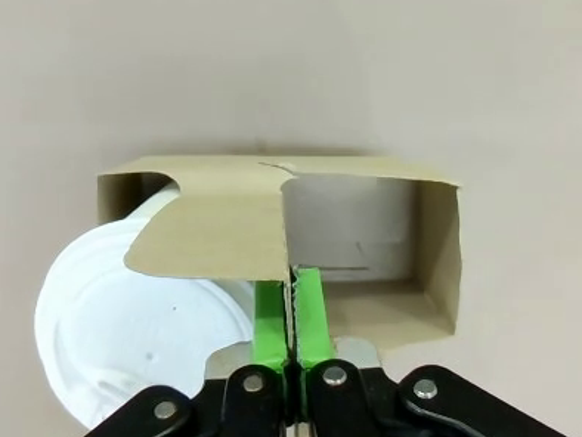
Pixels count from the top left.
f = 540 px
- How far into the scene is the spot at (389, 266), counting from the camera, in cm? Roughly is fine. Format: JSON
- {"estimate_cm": 41}
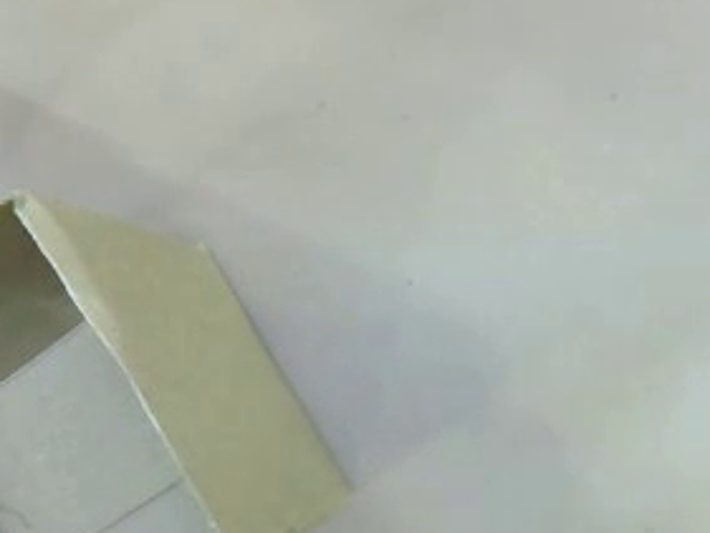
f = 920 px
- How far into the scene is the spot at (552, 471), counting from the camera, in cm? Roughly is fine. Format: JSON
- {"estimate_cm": 23}
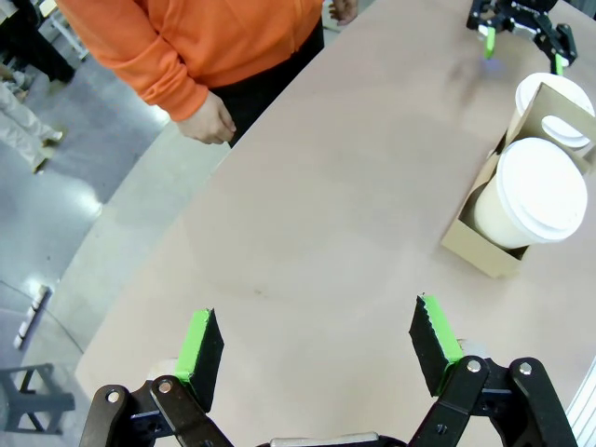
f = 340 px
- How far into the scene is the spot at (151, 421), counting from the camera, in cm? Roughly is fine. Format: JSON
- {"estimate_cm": 9}
